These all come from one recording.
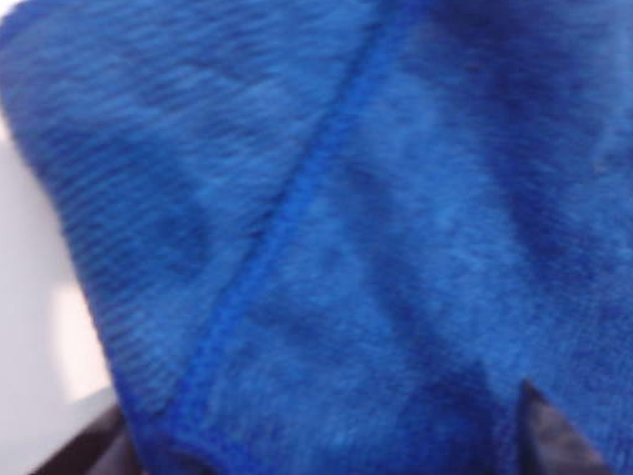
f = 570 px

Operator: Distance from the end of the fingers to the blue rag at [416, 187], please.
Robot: 0.044 metres
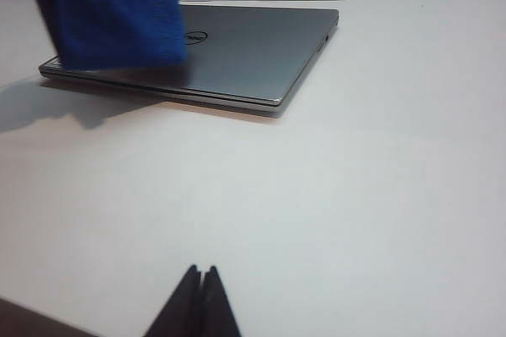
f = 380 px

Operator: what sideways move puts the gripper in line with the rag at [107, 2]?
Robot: 0.116 metres to the left
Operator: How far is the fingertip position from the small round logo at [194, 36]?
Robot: 0.435 metres
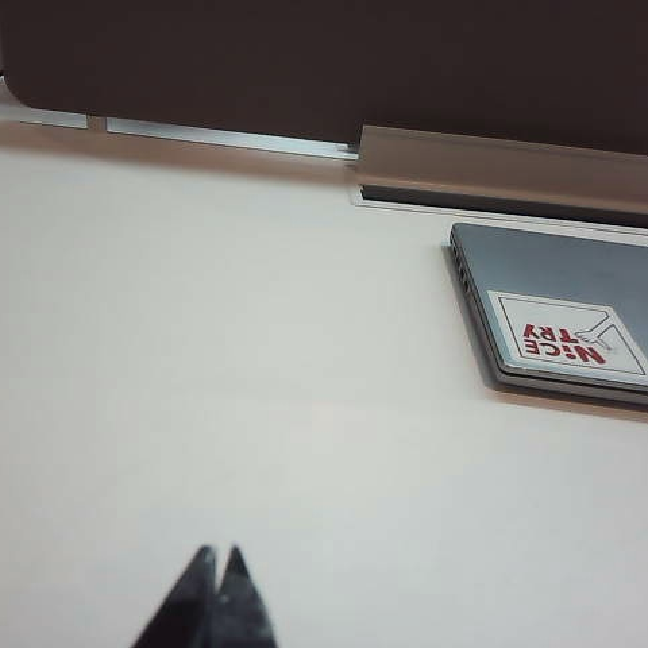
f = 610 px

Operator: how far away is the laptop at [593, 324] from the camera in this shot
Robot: 0.430 metres
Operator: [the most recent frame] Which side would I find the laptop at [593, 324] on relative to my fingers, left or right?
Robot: right
